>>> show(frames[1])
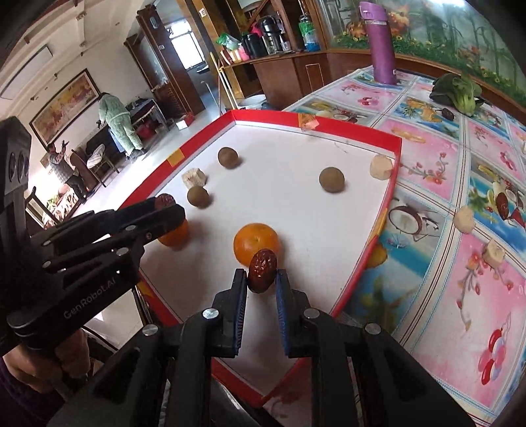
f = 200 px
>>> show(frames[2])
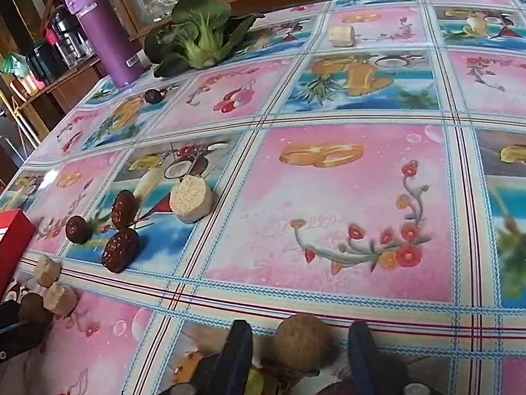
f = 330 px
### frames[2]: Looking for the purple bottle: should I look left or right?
left

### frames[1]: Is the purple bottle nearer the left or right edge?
right

